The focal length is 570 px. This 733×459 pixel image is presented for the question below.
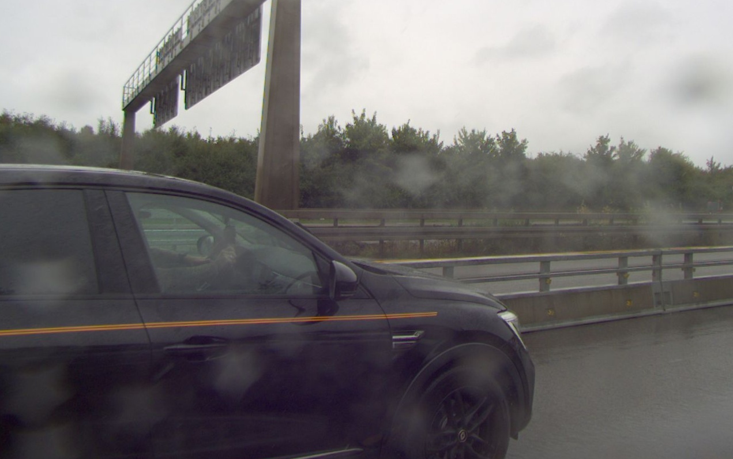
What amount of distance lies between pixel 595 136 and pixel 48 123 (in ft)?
170

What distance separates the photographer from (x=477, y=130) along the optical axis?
50.6 m

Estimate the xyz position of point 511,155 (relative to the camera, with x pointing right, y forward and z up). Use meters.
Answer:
(13.36, 52.89, 6.67)

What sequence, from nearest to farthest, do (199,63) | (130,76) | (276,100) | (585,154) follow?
(276,100) → (199,63) → (130,76) → (585,154)

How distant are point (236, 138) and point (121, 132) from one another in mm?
12622

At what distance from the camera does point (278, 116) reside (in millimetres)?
14071

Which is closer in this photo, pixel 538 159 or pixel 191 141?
pixel 191 141

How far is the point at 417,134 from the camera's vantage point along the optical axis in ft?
151

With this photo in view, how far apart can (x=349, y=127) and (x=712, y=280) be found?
37799 mm

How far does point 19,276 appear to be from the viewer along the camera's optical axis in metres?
3.12

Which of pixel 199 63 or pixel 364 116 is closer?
pixel 199 63

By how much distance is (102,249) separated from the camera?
2.09 metres

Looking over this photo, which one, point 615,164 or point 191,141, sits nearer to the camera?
point 191,141

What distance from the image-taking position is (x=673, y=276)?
335 inches

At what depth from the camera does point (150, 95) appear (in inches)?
1204

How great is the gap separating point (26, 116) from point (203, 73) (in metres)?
23.2

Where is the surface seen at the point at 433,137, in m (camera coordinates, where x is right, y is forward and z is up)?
(5.99, 50.50, 7.94)

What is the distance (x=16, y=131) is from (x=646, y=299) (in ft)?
119

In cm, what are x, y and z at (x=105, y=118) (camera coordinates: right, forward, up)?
(-1694, 3589, 694)

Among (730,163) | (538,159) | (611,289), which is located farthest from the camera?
(730,163)

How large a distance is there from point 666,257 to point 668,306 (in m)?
0.81

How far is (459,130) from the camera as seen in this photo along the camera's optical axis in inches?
2013

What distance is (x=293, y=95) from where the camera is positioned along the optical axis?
46.9 feet
